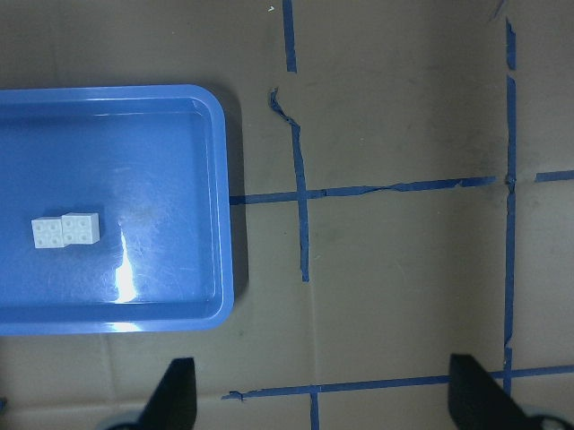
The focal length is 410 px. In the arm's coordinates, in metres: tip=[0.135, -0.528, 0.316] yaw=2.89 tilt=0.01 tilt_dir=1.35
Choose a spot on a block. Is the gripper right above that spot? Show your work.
Block: at (81, 227)
Where the gripper would land: (300, 236)
Gap right in the image ≈ -0.241 m
Gap up in the image ≈ 0.017 m
Image right, in the arm's axes = (cos(yaw), sin(yaw)) = (cos(2.89), sin(2.89)) = (-0.969, 0.249)
Image up, in the arm's axes = (-sin(yaw), cos(yaw)) = (-0.249, -0.969)
Move = gap right · image right + gap up · image up = -0.241 · (-0.969, 0.249) + 0.017 · (-0.249, -0.969) = (0.229, -0.076) m
Target = tip + move = (0.135, -0.528) + (0.229, -0.076) = (0.364, -0.604) m
Distance to move = √(0.229² + (-0.076)²) = 0.241 m
Lined up (within 0.02 m)? 0.241 ≥ 0.02, so no
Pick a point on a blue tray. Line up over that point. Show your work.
Blue tray: at (134, 156)
Where the gripper would land: (300, 236)
Gap right in the image ≈ -0.183 m
Gap up in the image ≈ 0.094 m
Image right, in the arm's axes = (cos(yaw), sin(yaw)) = (cos(2.89), sin(2.89)) = (-0.969, 0.249)
Image up, in the arm's axes = (-sin(yaw), cos(yaw)) = (-0.249, -0.969)
Move = gap right · image right + gap up · image up = -0.183 · (-0.969, 0.249) + 0.094 · (-0.249, -0.969) = (0.154, -0.137) m
Target = tip + move = (0.135, -0.528) + (0.154, -0.137) = (0.289, -0.665) m
Distance to move = √(0.154² + (-0.137)²) = 0.206 m
Lined up before moving (within 0.02 m)? 0.206 ≥ 0.02, so no
